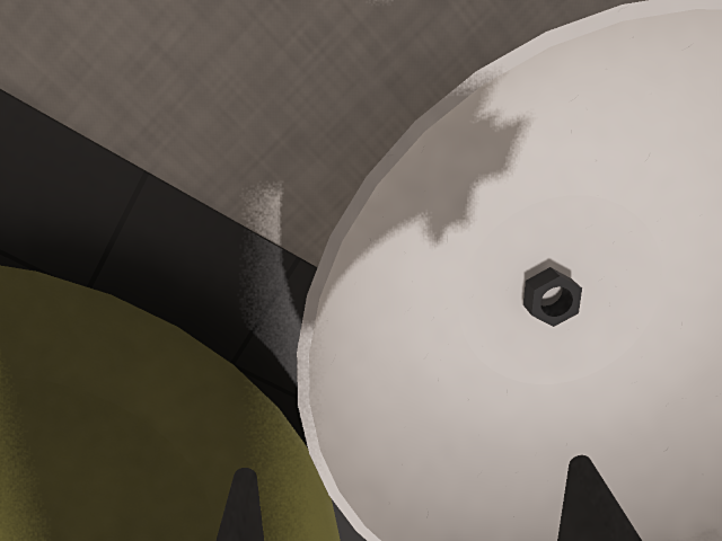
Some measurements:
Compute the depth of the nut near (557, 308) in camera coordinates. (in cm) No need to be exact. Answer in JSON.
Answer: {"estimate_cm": 18}
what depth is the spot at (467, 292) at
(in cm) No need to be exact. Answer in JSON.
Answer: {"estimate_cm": 18}
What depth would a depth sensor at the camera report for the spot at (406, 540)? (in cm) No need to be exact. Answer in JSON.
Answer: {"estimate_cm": 16}
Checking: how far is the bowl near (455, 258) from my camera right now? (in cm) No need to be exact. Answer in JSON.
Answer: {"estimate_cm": 17}
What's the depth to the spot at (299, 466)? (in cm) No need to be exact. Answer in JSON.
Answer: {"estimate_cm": 18}
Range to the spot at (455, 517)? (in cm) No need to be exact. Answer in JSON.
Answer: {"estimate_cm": 18}
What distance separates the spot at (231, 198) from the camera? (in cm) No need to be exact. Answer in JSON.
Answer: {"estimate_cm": 17}
